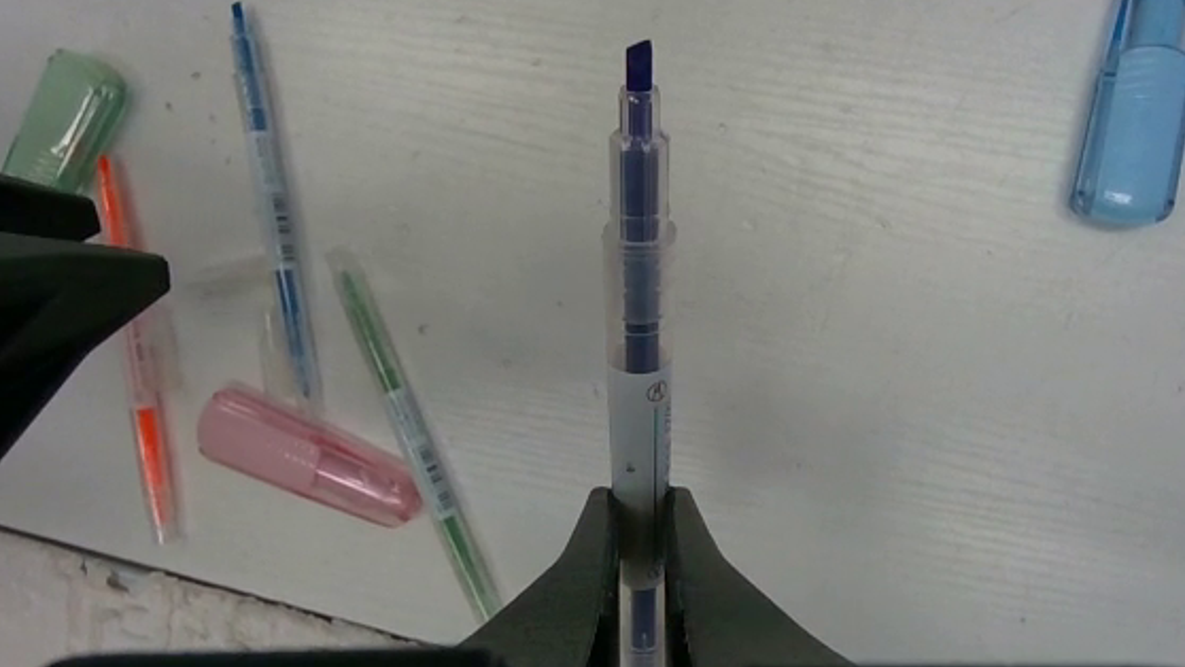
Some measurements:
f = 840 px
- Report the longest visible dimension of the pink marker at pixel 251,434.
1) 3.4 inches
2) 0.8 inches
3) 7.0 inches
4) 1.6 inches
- 1
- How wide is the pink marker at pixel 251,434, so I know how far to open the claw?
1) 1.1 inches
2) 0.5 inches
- 1
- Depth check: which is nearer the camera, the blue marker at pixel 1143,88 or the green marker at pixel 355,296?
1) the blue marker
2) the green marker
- 1
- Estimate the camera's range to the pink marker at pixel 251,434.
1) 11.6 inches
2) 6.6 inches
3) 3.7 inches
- 1
